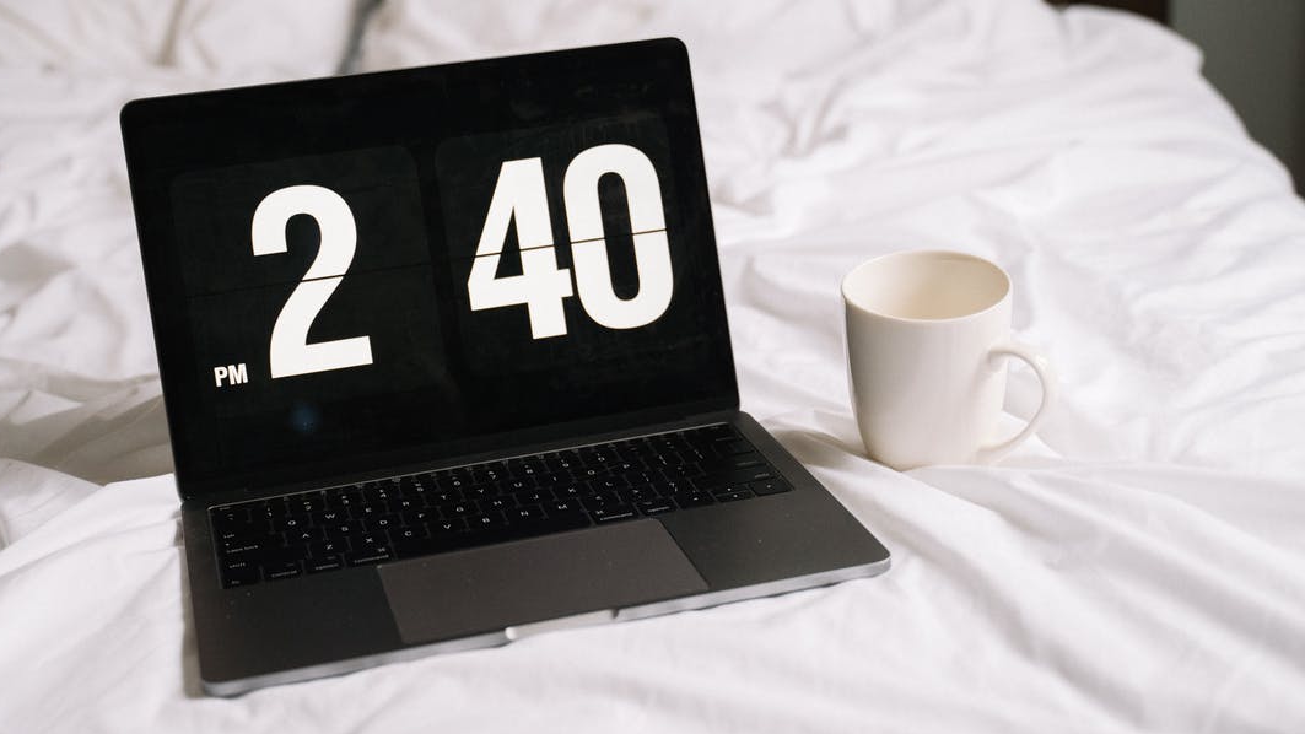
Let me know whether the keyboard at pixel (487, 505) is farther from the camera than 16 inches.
Yes
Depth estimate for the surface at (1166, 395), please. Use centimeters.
About 108.4 centimeters
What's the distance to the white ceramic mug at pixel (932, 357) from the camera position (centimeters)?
About 97.7 centimeters
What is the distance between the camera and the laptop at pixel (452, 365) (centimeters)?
About 105.0 centimeters
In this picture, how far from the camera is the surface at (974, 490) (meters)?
About 0.980 meters
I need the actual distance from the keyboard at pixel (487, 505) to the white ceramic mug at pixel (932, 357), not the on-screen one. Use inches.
About 8.4 inches
